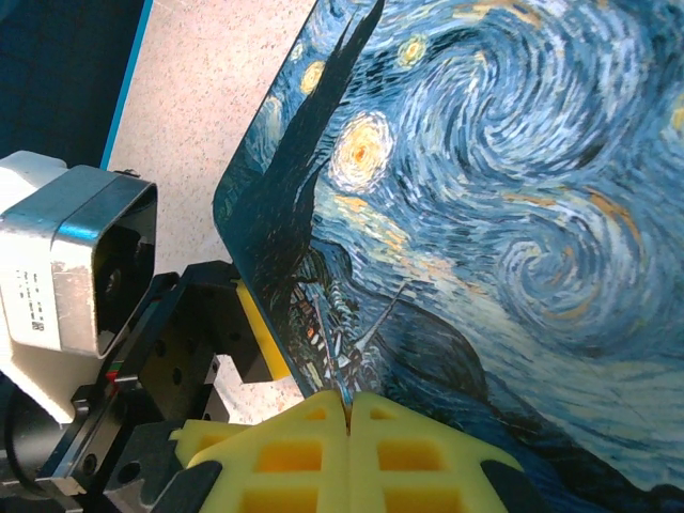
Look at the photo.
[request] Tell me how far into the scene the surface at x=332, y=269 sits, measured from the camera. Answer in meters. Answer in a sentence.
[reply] By my estimate, the surface at x=332, y=269 is 0.116 m from the camera.
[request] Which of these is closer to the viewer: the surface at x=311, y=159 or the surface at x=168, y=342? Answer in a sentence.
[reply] In the comparison between the surface at x=311, y=159 and the surface at x=168, y=342, the closer to the camera is the surface at x=311, y=159.
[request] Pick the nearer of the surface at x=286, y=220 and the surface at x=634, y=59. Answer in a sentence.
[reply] In this photo, of the surface at x=286, y=220 and the surface at x=634, y=59, the one closer to the camera is the surface at x=634, y=59.
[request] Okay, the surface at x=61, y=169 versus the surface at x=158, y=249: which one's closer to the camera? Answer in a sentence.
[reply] Between the surface at x=61, y=169 and the surface at x=158, y=249, the one closer to the camera is the surface at x=61, y=169.
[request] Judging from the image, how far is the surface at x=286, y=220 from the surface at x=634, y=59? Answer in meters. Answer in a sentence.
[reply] Measured point to point, the surface at x=286, y=220 and the surface at x=634, y=59 are 0.094 m apart.
